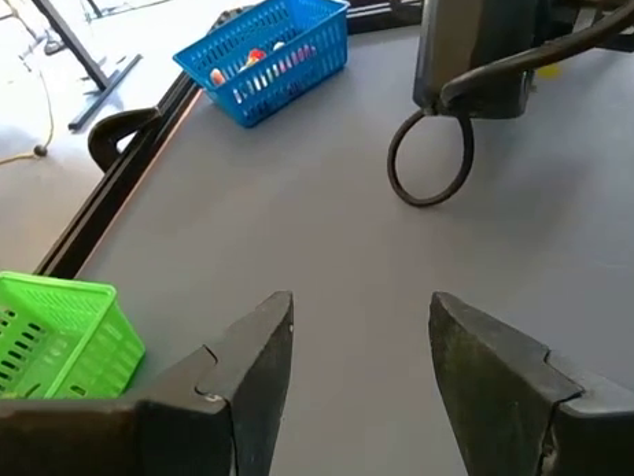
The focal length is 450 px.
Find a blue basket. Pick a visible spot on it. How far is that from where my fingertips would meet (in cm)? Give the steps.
Where the fingertips would meet: at (366, 311), depth ~ 11.0 cm
Blue basket: at (298, 18), depth ~ 48.5 cm
Ahead = object depth - fingertip depth = 48.5 - 11.0 = 37.5 cm
Right of the fingertips ~ -3.9 cm
Down from the fingertips ~ -25.5 cm
Straight-line distance = sqrt(ahead**2 + right**2 + down**2) = sqrt(37.5**2 + (-3.9)**2 + (-25.5)**2) = 45.5 cm
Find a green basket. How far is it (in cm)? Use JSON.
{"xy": [41, 343], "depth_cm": 31.5}
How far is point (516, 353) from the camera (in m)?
0.07
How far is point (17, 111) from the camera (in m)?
3.09
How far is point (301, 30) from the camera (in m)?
0.49
